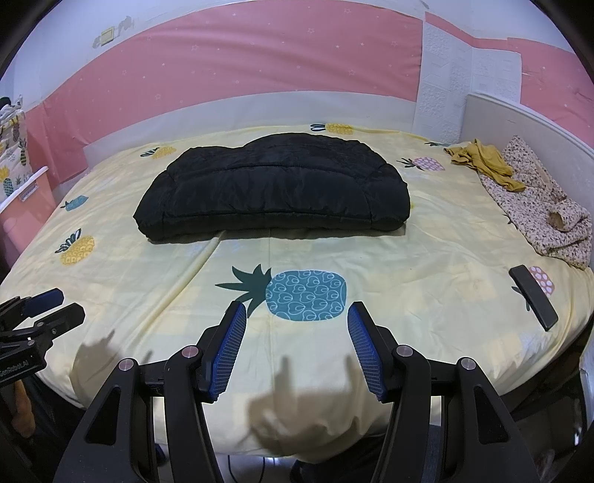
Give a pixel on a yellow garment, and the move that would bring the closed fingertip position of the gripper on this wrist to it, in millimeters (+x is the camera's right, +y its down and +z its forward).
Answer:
[483,164], offset (719, -363, 477)

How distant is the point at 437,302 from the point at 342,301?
0.138 meters

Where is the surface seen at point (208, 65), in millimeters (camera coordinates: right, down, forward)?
(-354, -750, 661)

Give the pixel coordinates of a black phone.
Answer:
(533, 297)

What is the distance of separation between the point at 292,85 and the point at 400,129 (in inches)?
21.35

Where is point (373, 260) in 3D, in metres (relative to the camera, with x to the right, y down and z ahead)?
(0.121, 0.017, 0.338)

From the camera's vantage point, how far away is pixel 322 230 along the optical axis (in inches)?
15.66

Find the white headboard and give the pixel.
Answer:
(538, 134)

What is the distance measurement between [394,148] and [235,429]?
94.9 centimetres

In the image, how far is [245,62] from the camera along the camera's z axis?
0.677 m

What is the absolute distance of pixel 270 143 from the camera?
0.431 m

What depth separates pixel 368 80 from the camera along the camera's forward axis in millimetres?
749

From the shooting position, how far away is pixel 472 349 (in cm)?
20.9

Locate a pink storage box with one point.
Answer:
[26, 208]

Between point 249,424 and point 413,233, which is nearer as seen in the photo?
point 249,424

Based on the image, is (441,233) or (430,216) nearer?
(441,233)

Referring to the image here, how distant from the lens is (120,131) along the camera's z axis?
76.4cm

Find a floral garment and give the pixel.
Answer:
[538,208]

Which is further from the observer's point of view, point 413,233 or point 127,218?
point 127,218

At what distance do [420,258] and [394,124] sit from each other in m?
0.855

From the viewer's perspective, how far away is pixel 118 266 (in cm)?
32.7

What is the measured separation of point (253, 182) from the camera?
1.105 feet
